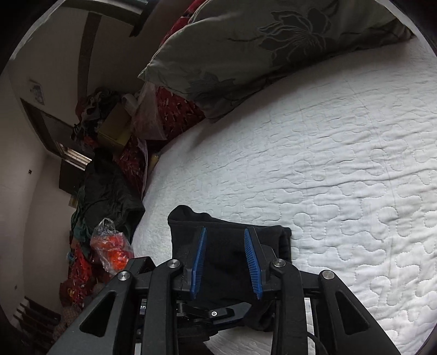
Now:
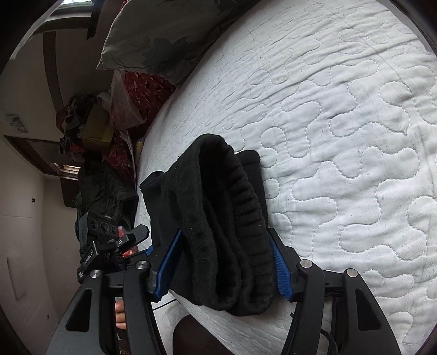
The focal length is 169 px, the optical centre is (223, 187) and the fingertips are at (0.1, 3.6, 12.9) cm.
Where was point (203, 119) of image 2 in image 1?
[246, 179]
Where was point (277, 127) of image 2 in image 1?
[307, 215]
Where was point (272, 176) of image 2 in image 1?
[296, 246]
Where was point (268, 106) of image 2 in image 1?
[304, 195]
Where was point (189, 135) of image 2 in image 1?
[227, 186]
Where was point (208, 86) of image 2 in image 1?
[253, 148]
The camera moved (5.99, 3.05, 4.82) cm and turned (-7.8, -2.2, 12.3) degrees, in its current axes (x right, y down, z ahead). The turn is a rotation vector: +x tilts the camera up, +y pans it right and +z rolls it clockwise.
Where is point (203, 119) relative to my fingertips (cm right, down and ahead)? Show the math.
In image 1: (246, 179)
Lens distortion: small
Without the rotation = (246, 179) rotated by (7.8, 2.2, -12.3) degrees = (248, 150)
Shift in x = 248 - 203 = 45 px
Pixels from centre = 248 - 223 = 25 px
Depth = (focal length · move right - pixels from centre · move ahead) / shift = (169 · 5.99 - 25 · 4.82) / 45 = (1012.31 - 120.5) / 45 = 891.81 / 45 = 19.8 cm
Right of the camera ≈ -2.4 cm
Down from the camera ≈ -8.6 cm
From the fingertips = (right, down, depth) - fingertips = (-2.4, -8.6, 19.8) - (0.1, 3.6, 12.9) = (-2.5, -12.2, 6.9) cm
Between the fingers? no
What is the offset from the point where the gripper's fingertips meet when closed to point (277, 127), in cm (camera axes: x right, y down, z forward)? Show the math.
In image 1: (307, 215)
Lens distortion: too large to triangulate
Estimated depth ≈ 11.2 cm
Right of the camera ≈ 4.0 cm
Down from the camera ≈ -4.3 cm
From the fingertips = (right, down, depth) - fingertips = (4.0, -4.3, 11.2) - (0.1, 3.6, 12.9) = (3.9, -7.9, -1.7) cm
Between the fingers? no
